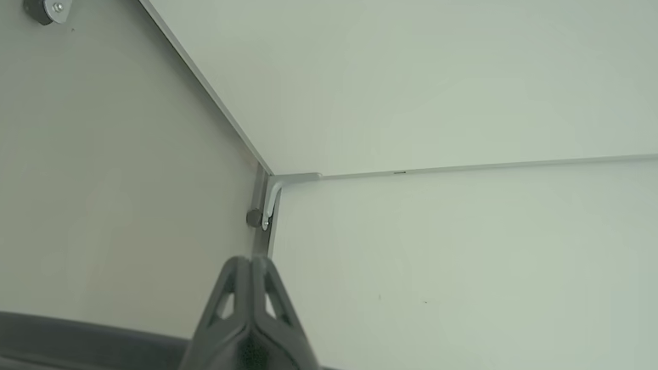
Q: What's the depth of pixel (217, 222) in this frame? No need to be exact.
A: ~108 cm
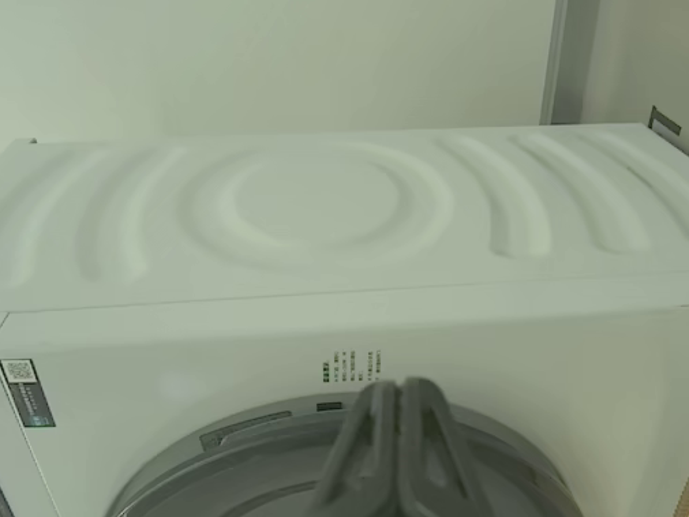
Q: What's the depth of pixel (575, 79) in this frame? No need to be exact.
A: ~103 cm
